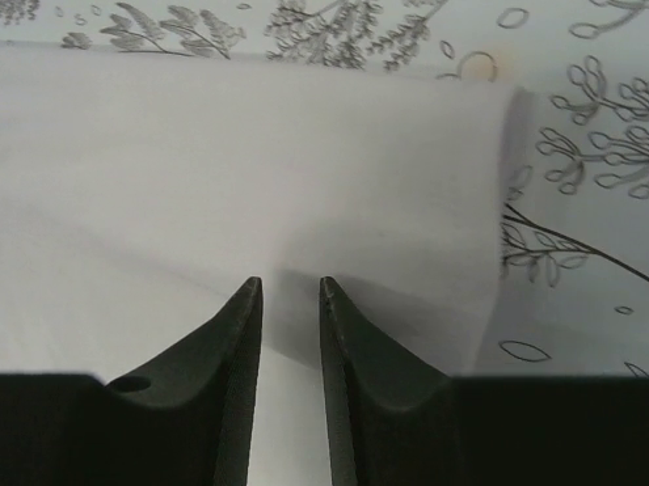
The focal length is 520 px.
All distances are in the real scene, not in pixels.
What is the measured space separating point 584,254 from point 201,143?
0.12 meters

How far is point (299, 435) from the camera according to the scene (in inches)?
6.61

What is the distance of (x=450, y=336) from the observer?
0.14 meters

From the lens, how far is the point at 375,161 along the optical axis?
0.468ft

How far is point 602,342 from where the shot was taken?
12.1 centimetres

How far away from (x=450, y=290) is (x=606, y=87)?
0.06 m

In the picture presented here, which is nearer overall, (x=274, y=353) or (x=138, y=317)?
(x=274, y=353)

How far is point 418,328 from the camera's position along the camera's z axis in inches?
5.62

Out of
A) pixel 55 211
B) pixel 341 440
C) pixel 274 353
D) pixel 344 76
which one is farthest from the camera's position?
pixel 55 211

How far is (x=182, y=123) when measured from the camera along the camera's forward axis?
0.18 meters

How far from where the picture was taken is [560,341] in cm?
12.5

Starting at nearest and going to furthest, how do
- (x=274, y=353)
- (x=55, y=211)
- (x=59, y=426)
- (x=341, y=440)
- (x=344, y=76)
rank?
(x=59, y=426), (x=341, y=440), (x=344, y=76), (x=274, y=353), (x=55, y=211)

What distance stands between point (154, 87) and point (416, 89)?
0.328 ft

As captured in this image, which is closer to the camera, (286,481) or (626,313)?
(626,313)

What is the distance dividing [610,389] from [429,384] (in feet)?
0.14

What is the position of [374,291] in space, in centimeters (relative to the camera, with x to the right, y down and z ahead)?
(1.4, 1.4, 14.8)

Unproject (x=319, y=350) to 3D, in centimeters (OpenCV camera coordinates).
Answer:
(-0.2, 3.3, 16.0)

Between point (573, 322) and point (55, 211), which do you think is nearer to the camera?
point (573, 322)

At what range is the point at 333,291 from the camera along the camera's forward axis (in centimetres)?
13.3

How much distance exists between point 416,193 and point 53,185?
0.17 metres

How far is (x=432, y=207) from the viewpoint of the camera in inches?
5.38

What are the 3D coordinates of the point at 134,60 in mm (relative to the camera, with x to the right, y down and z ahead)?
(-71, -68, 186)

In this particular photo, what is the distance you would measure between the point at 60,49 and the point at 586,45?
197 millimetres
